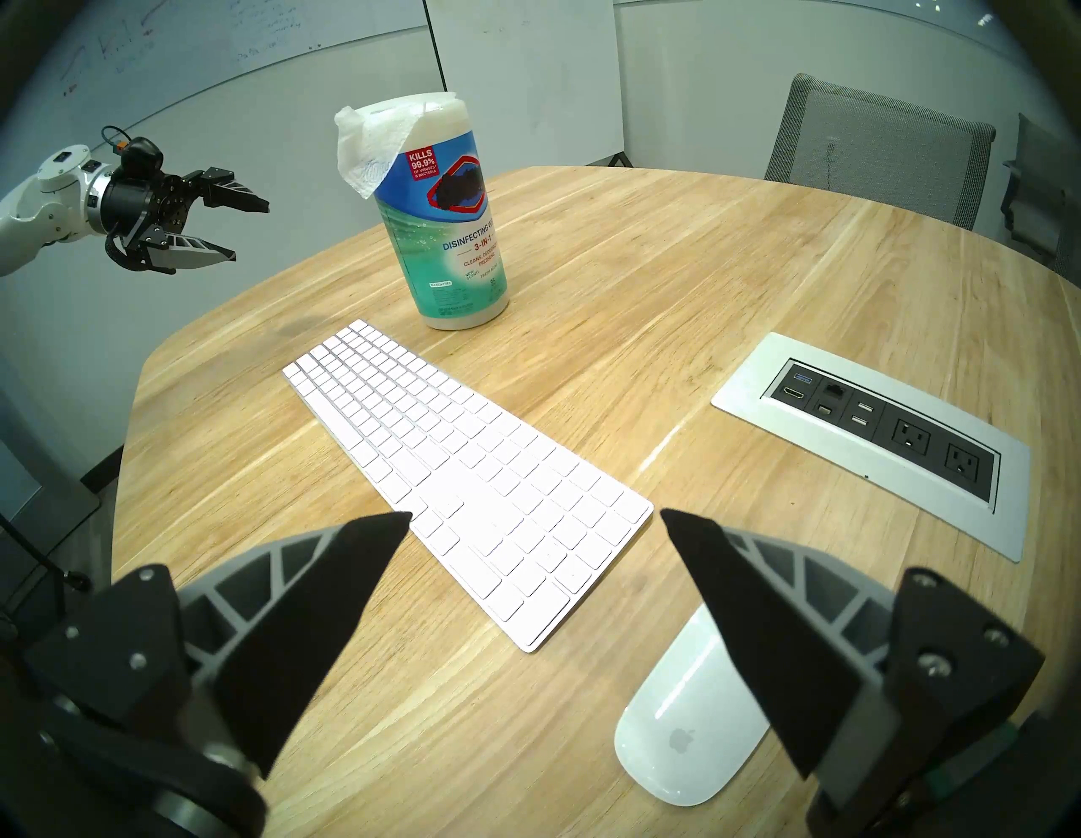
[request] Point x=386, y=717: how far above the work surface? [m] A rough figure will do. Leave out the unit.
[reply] 0.00
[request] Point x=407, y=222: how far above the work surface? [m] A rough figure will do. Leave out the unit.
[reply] 0.13
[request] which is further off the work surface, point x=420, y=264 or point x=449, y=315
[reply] point x=420, y=264
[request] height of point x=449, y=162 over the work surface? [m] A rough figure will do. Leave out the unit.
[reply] 0.17
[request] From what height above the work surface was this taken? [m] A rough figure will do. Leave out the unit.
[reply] 0.24
